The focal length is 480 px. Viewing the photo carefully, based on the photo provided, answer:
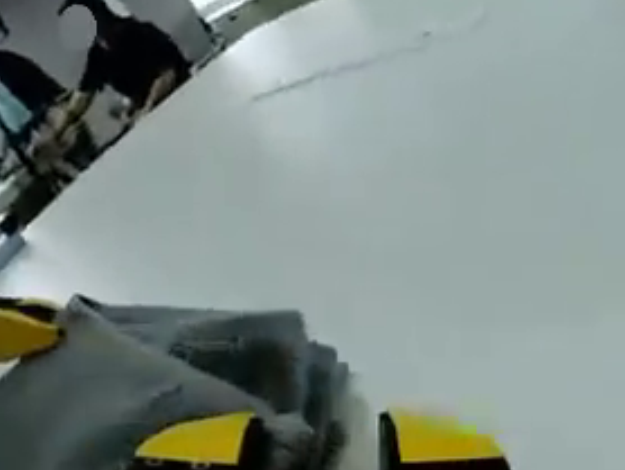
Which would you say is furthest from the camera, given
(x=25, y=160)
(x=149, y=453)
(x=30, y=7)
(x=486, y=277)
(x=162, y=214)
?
(x=30, y=7)

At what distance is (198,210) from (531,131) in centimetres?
25.0

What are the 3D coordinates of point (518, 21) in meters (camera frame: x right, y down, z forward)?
(0.175, -0.177, 0.345)

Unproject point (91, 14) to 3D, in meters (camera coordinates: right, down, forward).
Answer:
(-1.044, -1.021, 1.886)

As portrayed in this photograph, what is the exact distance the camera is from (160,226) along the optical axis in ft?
1.268

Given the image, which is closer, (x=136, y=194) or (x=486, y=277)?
(x=486, y=277)

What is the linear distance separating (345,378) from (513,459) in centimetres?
7.0

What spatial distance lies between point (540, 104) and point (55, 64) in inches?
193.88

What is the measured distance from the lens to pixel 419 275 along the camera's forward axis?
190 mm

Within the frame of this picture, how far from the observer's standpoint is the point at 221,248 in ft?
0.972

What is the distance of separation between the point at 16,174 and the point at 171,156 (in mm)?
1993

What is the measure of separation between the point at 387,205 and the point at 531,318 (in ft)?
0.357

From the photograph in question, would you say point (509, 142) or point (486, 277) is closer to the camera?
point (486, 277)

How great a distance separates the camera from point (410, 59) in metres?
0.400

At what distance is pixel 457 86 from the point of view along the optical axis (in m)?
0.307

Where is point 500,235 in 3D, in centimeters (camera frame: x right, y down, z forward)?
(7.7, 0.1, 18.4)

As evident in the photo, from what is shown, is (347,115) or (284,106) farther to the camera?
(284,106)

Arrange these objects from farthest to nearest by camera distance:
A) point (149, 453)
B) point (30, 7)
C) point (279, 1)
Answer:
point (30, 7), point (279, 1), point (149, 453)

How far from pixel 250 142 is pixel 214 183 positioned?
6.4 cm

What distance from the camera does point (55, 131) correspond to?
2011 mm

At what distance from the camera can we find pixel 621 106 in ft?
0.650

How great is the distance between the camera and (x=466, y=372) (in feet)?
0.474

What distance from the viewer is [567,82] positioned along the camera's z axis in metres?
0.240
